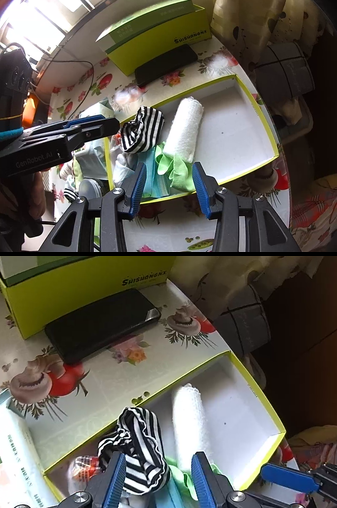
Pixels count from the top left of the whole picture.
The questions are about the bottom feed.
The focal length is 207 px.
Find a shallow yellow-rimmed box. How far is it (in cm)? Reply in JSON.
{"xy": [259, 395], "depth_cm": 27.5}
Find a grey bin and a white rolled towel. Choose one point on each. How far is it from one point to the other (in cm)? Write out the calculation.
Grey bin: at (246, 325), depth: about 58.9 cm
White rolled towel: at (188, 425), depth: about 22.5 cm
Gap across the image: about 38.0 cm
Depth gap = 58.9 - 22.5 = 36.4 cm
Total distance = sqrt(gap across the image^2 + depth gap^2) = sqrt(38.0^2 + 36.4^2) = 52.6 cm
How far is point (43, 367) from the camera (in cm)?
23.1
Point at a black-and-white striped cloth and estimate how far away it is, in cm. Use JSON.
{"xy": [138, 448], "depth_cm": 18.8}
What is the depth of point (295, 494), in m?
0.276
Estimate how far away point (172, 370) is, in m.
0.280
